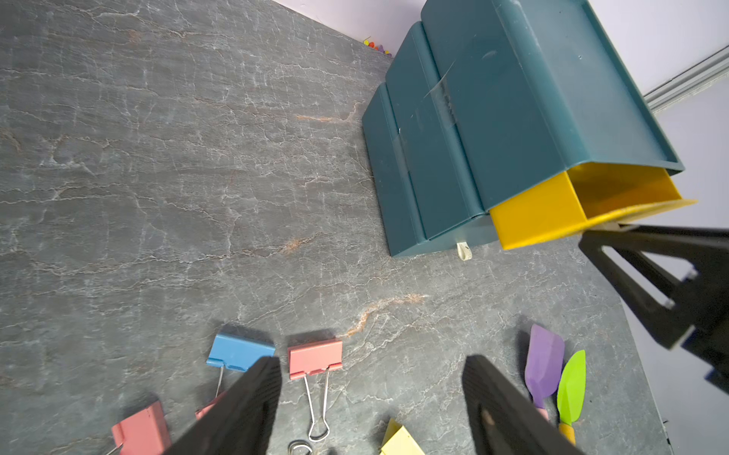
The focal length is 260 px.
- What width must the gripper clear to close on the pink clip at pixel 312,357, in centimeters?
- Roughly 2.9 cm
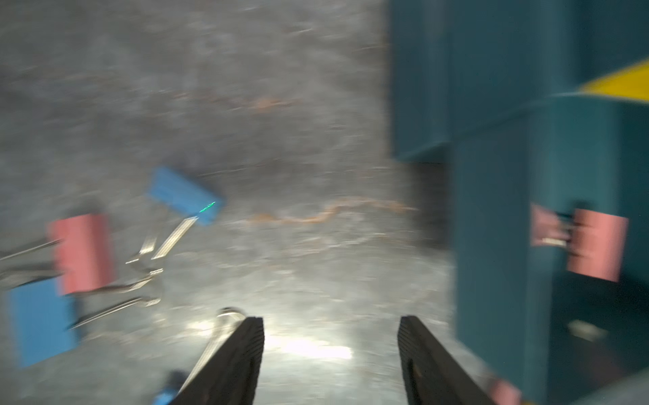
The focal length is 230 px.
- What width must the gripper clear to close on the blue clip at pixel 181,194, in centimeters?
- Roughly 2.6 cm
